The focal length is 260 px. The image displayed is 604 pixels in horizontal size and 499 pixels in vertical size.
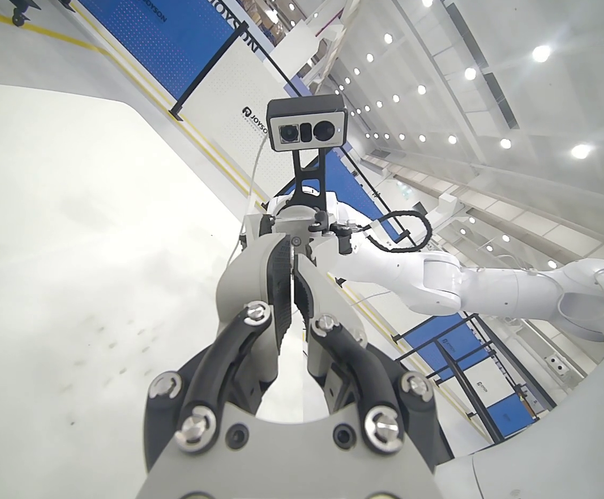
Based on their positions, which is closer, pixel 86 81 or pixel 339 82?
pixel 86 81

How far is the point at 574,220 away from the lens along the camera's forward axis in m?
5.788

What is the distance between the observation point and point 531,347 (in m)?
5.652

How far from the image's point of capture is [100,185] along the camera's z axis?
32.0cm

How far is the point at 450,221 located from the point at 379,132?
425.2cm

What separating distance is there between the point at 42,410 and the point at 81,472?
0.049 metres

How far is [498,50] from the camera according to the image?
190.81 inches

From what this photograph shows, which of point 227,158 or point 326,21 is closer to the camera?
point 227,158

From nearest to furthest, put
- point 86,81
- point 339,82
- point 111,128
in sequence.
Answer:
point 111,128 < point 86,81 < point 339,82

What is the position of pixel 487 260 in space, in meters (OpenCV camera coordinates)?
(4.898, 0.302, 6.635)

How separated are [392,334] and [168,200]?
4189 millimetres

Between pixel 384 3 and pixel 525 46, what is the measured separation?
3474 mm

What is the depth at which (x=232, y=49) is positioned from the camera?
232.2 centimetres

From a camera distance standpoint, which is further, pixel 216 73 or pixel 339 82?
pixel 339 82

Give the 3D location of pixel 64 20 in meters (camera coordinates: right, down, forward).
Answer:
(-1.947, -1.886, 1.865)

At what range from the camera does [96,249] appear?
0.854 feet

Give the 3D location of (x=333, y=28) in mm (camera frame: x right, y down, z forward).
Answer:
(854, -6067, 6934)

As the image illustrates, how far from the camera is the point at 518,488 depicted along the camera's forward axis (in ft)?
0.922

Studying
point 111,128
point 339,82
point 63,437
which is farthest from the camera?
point 339,82

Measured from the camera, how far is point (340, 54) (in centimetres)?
867.7

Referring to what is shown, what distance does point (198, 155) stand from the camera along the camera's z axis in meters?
2.567

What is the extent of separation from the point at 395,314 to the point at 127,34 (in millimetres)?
4824

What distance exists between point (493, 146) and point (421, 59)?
2.971 metres
